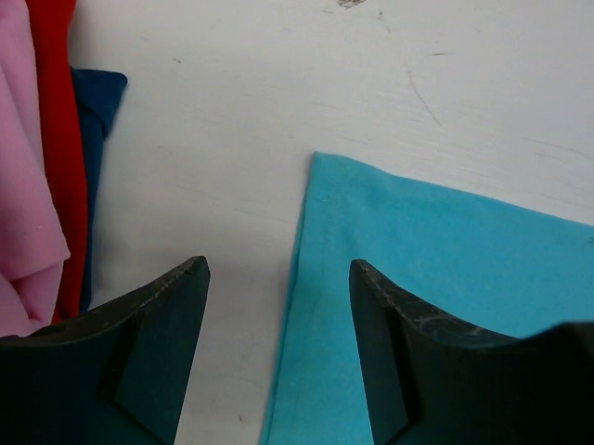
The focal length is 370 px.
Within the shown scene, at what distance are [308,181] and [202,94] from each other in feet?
0.280

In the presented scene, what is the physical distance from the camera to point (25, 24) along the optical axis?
15.4 cm

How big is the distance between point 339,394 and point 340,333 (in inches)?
1.26

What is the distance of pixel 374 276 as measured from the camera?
120 millimetres

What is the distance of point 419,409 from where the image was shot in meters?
0.069

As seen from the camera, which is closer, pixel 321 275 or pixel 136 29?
pixel 321 275

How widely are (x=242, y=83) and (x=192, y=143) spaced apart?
0.160 ft

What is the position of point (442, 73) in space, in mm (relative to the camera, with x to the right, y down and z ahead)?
(96, -96, 227)

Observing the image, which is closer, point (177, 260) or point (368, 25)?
point (177, 260)

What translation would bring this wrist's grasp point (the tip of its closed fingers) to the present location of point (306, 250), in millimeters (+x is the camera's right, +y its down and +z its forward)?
(15, -3, 58)

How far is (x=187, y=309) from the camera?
125mm

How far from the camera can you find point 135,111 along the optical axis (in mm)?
222

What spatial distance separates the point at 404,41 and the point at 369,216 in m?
0.117

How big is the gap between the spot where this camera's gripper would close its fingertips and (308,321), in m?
0.065

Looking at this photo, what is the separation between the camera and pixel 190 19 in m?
0.233

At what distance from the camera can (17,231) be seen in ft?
0.413

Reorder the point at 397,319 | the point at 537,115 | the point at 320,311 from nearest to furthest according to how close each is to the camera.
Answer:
1. the point at 397,319
2. the point at 320,311
3. the point at 537,115

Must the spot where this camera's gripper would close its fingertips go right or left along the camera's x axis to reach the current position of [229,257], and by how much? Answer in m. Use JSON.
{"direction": "left", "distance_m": 0.029}

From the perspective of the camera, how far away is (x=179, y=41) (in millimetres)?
230

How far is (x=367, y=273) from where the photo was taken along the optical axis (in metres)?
0.123

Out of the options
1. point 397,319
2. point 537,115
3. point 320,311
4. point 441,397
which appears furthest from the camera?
point 537,115

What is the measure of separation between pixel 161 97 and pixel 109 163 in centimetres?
5.1

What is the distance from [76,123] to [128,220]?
0.058m

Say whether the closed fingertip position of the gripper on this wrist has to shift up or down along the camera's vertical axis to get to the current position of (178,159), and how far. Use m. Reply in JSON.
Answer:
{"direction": "up", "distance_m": 0.056}

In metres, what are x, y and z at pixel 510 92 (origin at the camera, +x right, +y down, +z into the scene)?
(0.137, -0.084, 0.225)

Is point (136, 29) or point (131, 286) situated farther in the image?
point (136, 29)

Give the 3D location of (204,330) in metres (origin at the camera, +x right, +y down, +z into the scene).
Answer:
(-0.047, 0.058, 0.201)
